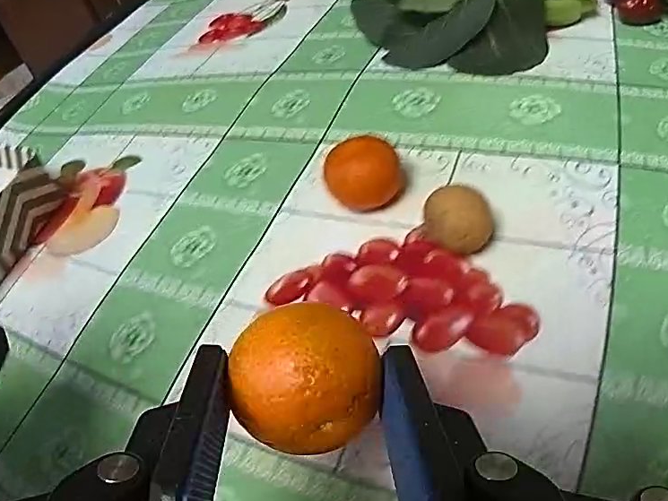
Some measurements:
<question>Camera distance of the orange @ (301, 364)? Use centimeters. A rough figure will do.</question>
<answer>I'd say 11 cm.</answer>
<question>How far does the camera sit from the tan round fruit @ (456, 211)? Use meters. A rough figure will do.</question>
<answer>It's 0.17 m away.</answer>
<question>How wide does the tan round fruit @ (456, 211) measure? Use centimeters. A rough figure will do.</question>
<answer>Around 2 cm across.</answer>
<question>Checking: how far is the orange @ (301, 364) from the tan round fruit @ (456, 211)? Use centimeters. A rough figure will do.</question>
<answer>It's about 9 cm.</answer>
